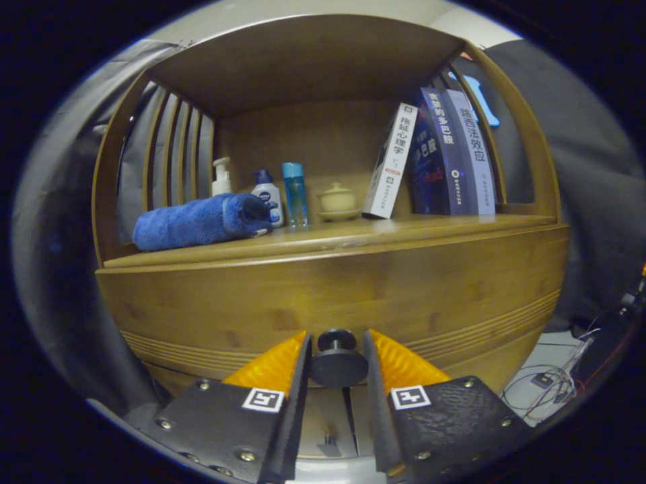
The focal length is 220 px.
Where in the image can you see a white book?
[391, 161]

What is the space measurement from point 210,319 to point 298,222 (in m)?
0.308

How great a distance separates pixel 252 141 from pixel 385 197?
0.376 metres

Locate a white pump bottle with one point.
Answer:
(221, 177)

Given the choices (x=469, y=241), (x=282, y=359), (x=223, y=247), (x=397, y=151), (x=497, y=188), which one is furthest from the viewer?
(x=397, y=151)

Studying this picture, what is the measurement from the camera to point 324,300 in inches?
5.53

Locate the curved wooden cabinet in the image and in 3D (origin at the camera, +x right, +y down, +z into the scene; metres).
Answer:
(334, 296), at (0.007, 0.041, 0.140)

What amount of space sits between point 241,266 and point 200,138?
50.3 centimetres

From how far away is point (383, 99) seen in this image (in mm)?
455

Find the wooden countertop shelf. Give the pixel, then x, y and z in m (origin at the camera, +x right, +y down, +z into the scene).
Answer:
(374, 232), at (0.038, -0.009, 0.160)

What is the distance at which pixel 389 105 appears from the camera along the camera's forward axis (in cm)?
46.2

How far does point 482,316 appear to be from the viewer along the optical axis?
0.139 m

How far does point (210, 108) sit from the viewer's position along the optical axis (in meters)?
0.390

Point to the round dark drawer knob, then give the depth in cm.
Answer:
(336,359), 10.4 cm

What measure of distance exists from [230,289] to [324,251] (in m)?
0.073

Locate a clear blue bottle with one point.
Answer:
(294,194)

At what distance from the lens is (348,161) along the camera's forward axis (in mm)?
485

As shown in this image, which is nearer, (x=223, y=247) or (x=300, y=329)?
(x=300, y=329)

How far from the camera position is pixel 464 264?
13.6cm

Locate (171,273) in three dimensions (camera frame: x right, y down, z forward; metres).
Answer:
(-0.119, 0.026, 0.142)

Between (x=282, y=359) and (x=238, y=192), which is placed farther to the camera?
(x=238, y=192)

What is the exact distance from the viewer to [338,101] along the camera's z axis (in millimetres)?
464

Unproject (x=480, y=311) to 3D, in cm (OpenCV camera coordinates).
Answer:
(12.9, 6.5, 13.9)
